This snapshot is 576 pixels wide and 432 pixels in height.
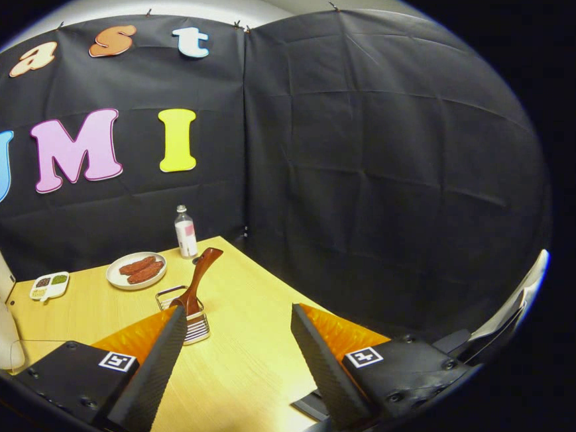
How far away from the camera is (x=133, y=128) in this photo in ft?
2.002

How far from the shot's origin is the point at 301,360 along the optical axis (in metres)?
0.312

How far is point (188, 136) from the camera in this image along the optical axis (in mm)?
816

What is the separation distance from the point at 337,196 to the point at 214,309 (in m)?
0.676

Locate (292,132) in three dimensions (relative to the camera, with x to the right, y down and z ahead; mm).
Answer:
(38, -432, 918)

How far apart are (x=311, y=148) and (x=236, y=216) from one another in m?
0.560

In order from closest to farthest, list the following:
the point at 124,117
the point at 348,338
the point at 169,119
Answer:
the point at 348,338 < the point at 124,117 < the point at 169,119

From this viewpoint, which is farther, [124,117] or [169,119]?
[169,119]

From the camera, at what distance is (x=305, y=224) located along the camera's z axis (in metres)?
0.990

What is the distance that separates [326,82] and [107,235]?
3.883 feet

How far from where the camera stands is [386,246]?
0.802 metres

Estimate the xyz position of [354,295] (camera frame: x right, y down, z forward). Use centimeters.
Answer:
(33.4, 41.1, 91.0)

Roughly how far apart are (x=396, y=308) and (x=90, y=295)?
1.161 metres

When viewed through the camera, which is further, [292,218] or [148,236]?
[292,218]

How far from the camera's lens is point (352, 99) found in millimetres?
731

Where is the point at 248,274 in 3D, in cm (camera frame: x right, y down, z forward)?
(-11.0, 19.5, 59.1)

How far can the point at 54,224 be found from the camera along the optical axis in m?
0.415

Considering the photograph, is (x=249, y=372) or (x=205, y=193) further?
(x=205, y=193)

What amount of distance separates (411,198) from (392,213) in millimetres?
105

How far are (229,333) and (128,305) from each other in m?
0.281

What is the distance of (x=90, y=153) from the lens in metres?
0.491

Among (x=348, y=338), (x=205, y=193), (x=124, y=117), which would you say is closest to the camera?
(x=348, y=338)

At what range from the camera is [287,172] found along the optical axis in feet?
3.228
